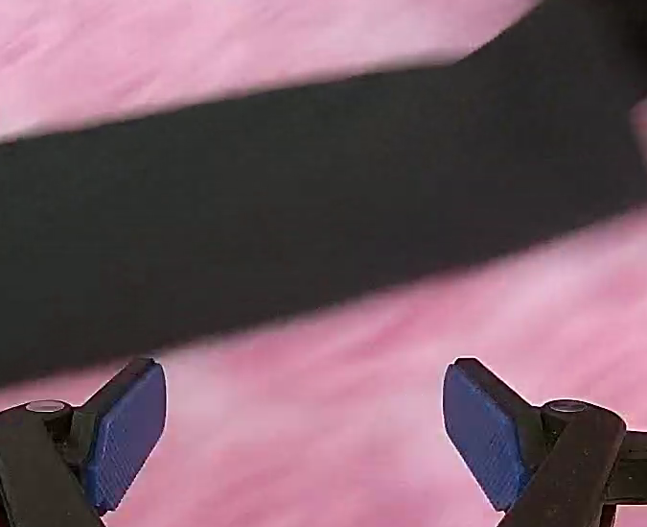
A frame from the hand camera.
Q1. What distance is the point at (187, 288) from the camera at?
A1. 30 centimetres.

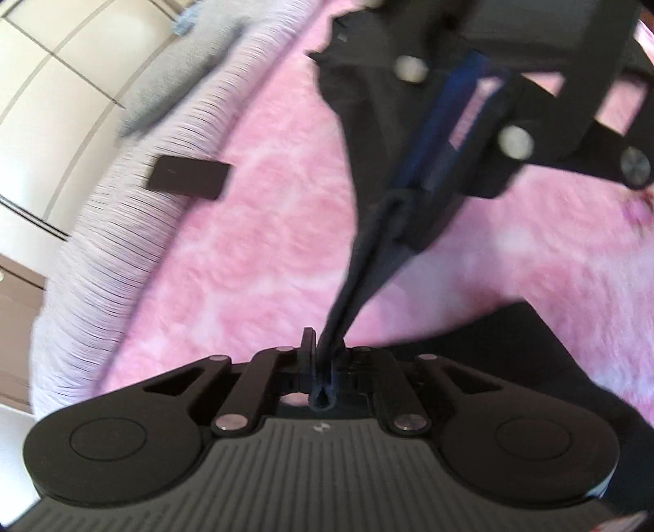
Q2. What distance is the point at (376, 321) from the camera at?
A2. 24 centimetres.

